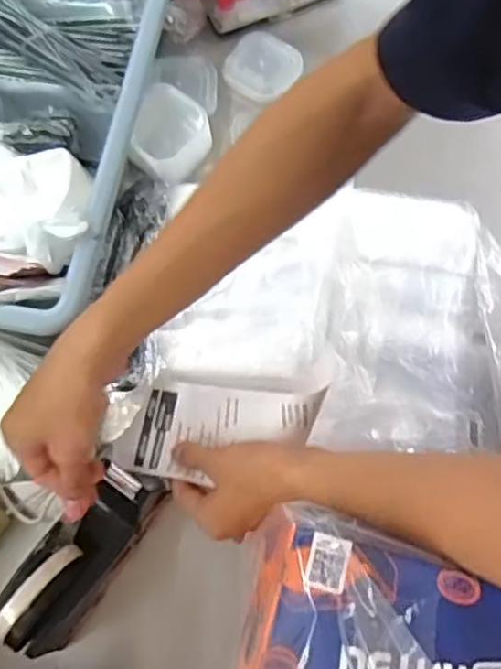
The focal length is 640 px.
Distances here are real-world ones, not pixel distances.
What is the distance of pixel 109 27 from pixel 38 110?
0.12 meters

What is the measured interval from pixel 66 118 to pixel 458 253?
43.4cm

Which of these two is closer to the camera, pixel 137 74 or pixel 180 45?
pixel 137 74

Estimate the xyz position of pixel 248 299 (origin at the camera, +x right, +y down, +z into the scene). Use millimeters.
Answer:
(-2, -37, 624)

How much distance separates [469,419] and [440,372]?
0.157ft

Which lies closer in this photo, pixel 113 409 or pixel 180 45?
pixel 113 409

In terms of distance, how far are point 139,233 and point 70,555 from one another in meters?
0.29

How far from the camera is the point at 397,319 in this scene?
0.62 metres

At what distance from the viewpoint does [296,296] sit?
619 mm

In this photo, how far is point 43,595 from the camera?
0.52 meters

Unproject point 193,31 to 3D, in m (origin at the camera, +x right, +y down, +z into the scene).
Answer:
(-0.067, -0.358, 0.713)

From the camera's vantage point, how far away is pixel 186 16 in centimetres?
70.5

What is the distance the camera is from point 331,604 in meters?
0.34

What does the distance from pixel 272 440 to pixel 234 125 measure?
38.2 cm

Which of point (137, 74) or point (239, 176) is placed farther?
point (137, 74)

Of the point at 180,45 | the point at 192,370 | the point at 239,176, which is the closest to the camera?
the point at 239,176

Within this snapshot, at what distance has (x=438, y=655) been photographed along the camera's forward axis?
1.095ft

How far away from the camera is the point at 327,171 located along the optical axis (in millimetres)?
413

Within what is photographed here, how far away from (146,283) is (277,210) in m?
0.10

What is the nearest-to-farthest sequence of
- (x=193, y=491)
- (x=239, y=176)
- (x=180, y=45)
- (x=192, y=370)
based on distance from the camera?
(x=239, y=176) → (x=193, y=491) → (x=192, y=370) → (x=180, y=45)

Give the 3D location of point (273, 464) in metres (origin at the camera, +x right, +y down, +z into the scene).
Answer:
(0.017, 0.088, 0.467)

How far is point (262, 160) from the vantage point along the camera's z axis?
1.292ft

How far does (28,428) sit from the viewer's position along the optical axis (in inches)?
18.15
